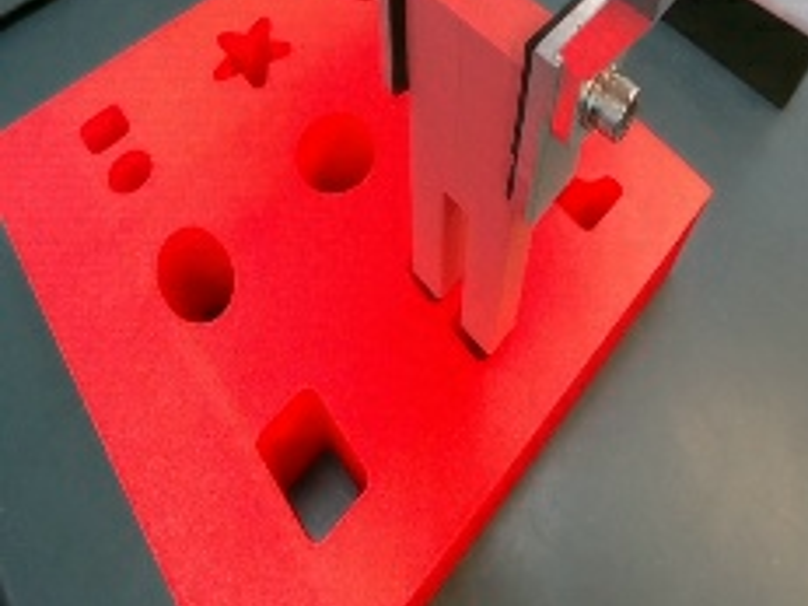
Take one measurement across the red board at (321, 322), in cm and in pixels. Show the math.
True size ≈ 23.6 cm
Opposite edges: (37, 113), (519, 467)
Apparent size = sqrt((519 - 37)^2 + (467 - 113)^2) = 598 px
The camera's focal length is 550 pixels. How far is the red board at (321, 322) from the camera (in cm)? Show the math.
Depth = focal length * true size / apparent size = 550 * 23.6 / 598 = 21.7 cm
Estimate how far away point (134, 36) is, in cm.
33.8
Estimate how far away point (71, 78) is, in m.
0.321
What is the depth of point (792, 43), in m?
0.304
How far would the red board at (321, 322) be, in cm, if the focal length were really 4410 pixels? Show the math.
Depth = focal length * true size / apparent size = 4410 * 23.6 / 598 = 174.0 cm
